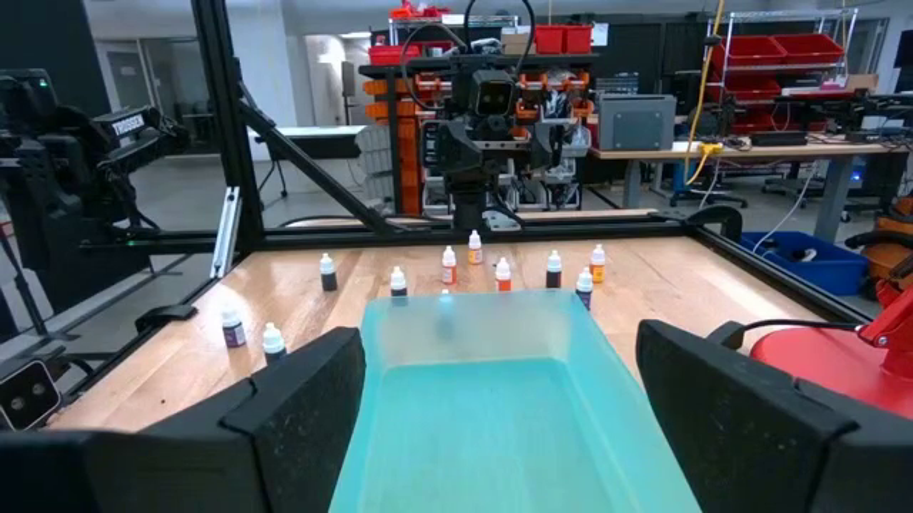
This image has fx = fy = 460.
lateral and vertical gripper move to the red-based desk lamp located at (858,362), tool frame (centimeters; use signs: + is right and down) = (+29.7, +14.3)
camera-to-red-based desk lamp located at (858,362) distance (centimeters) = 35.2
